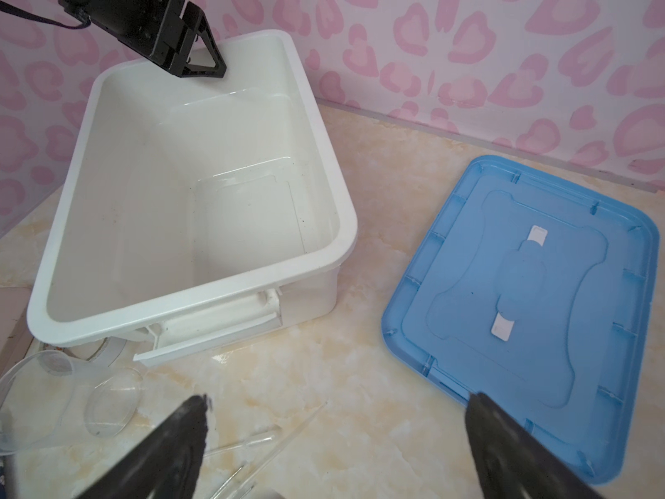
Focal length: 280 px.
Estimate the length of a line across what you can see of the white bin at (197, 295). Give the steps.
Physical size ≈ 25.1 cm
Opposite edges: (48, 240), (336, 157)
Size in pixels = √((336 - 48)² + (240 - 157)²) = 300 px
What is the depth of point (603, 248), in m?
0.361
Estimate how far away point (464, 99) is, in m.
0.464
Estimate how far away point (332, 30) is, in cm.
47.7
